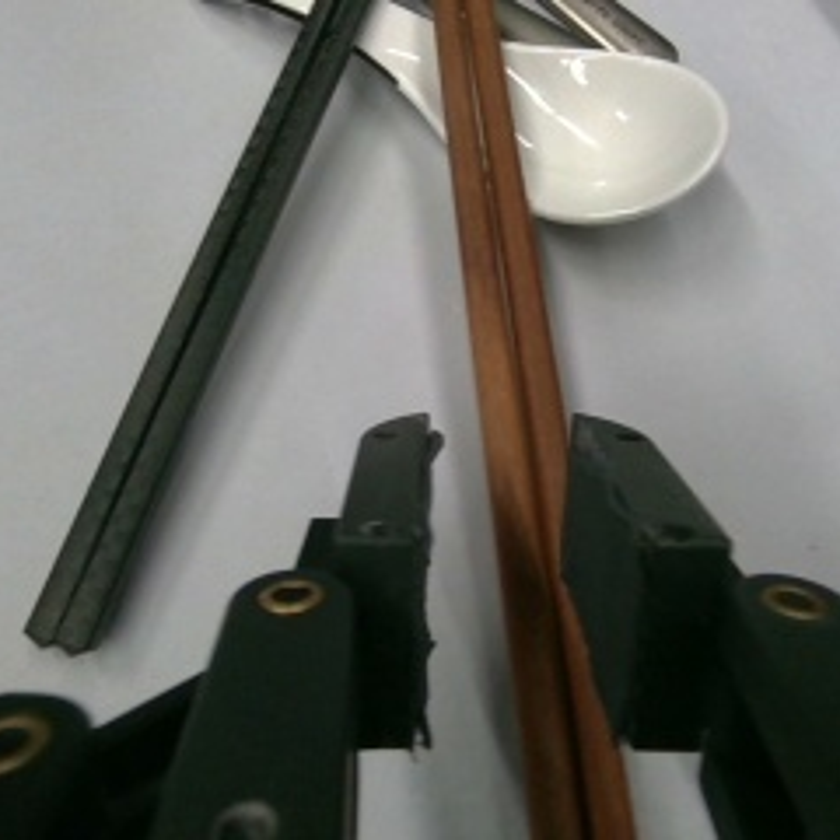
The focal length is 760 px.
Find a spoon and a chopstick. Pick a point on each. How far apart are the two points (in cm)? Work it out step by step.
Spoon: pixel (621, 113), depth ≈ 14.8 cm
Chopstick: pixel (575, 768), depth ≈ 9.8 cm
Offset across the image ≈ 10.6 cm
Depth offset = 14.8 - 9.8 = 5.0 cm
Distance = √(offset across the image² + depth offset²) = √(10.6² + 5.0²) = 11.7 cm
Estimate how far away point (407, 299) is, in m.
0.152
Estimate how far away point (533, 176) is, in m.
0.148
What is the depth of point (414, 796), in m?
0.119
